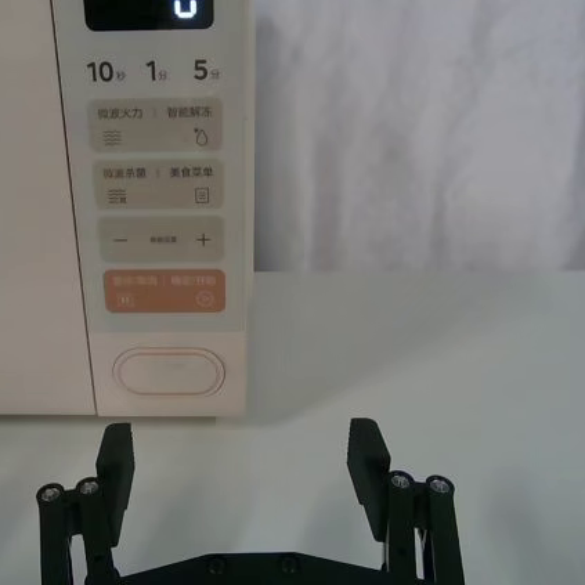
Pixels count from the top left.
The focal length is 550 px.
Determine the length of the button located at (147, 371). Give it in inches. 2.3 inches.
